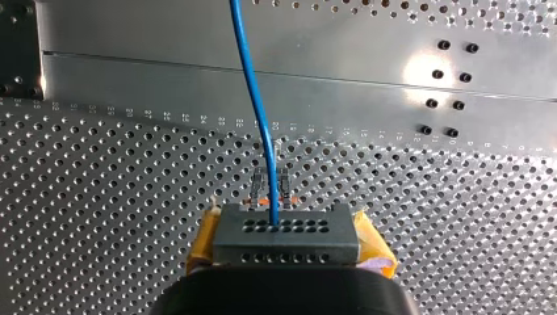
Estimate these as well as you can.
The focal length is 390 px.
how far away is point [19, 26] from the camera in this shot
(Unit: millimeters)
About 400 mm.
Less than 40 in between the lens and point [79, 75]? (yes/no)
Yes.
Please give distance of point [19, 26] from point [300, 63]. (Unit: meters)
About 0.288 m.
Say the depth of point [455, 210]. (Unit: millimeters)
About 477 mm.
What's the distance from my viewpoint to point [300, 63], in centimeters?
About 41.9 cm.
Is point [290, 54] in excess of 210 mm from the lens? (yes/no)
Yes.
